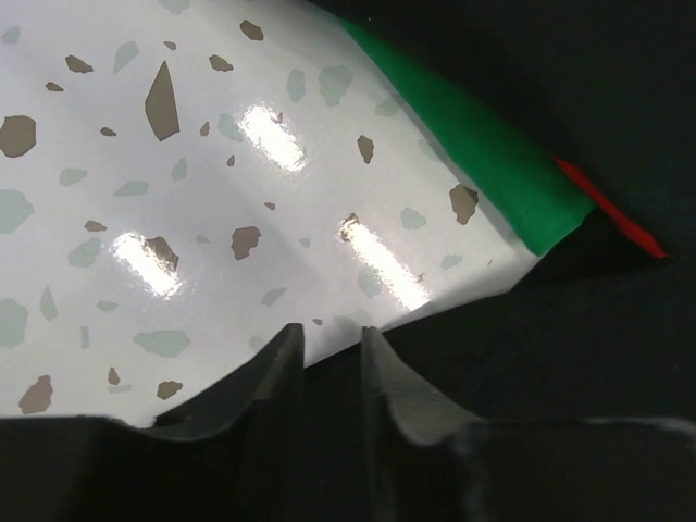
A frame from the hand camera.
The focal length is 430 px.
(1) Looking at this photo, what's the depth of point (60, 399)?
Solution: Close to 0.196 metres.
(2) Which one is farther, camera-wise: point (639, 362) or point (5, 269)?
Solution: That's point (639, 362).
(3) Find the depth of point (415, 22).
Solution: 0.136 metres.
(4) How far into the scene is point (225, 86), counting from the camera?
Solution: Approximately 0.187 metres.
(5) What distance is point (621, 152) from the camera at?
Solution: Somewhere near 0.137 metres.
